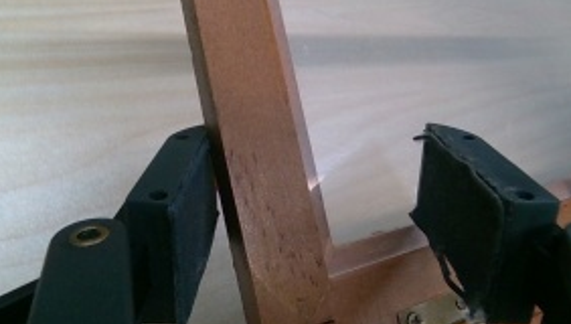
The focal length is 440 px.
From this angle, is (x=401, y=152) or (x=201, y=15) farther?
(x=401, y=152)

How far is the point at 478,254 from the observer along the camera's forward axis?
78 mm

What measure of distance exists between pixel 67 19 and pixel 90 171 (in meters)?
0.069

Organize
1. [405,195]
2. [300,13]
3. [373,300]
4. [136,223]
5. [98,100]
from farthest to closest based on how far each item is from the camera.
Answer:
[300,13], [405,195], [98,100], [373,300], [136,223]

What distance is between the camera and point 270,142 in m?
0.087

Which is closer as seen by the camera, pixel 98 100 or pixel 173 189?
pixel 173 189

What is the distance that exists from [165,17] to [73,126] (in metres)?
0.069

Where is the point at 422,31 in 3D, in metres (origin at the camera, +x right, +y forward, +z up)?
(0.082, 0.261, 0.079)

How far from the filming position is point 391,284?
92 mm

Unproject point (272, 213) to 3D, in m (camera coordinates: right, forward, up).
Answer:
(-0.002, 0.084, -0.010)

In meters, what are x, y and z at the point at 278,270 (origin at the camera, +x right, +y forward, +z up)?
(-0.001, 0.082, -0.020)

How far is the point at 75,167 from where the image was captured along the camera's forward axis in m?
0.142

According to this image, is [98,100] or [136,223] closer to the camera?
[136,223]

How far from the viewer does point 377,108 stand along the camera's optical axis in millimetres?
209

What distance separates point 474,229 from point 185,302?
0.052m

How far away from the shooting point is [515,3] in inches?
13.07

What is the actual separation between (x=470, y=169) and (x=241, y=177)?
4.2 cm

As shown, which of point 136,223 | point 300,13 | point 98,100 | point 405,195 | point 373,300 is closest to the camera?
point 136,223

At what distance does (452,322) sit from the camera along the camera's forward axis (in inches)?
3.76

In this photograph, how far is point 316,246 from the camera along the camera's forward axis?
8.7 centimetres

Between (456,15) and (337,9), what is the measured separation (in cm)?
9.8

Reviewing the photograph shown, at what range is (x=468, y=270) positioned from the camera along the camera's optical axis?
0.081 metres
